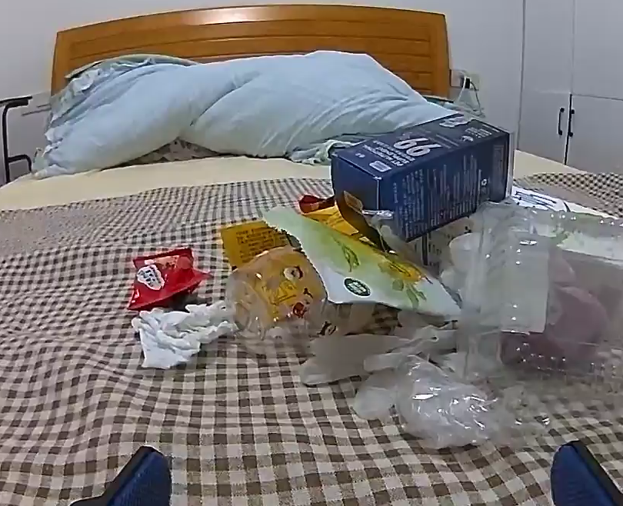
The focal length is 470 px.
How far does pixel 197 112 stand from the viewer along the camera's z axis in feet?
4.487

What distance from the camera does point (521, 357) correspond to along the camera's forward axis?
0.679ft

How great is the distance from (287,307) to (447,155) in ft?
0.443

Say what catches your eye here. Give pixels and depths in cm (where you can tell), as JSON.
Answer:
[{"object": "red wrapper", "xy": [161, 276], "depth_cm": 37.3}, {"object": "crumpled white tissue", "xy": [173, 337], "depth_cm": 29.0}, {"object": "dark blue carton", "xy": [426, 178], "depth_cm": 27.2}, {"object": "crushed clear bottle", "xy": [273, 300]}, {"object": "wooden headboard", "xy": [249, 37], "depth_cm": 184.3}, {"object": "clear plastic clamshell box", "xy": [588, 307]}]

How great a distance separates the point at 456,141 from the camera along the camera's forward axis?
11.70 inches

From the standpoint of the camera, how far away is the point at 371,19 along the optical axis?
1.877 m

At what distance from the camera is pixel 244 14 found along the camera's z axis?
182.3 centimetres

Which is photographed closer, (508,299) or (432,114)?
(508,299)

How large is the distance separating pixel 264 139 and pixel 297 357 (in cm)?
102.3

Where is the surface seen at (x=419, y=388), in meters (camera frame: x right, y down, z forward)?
(0.050, 0.063, 0.211)

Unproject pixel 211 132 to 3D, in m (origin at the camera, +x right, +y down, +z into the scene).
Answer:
(-0.293, -0.353, 1.335)

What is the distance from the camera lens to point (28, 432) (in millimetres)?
211

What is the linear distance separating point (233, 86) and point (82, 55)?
3.195ft

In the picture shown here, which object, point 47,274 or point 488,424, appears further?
point 47,274

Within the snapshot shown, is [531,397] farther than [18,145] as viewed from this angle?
No

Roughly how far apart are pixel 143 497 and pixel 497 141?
30.9 cm

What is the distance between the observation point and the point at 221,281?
41.1 centimetres

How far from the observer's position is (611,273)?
19.8cm
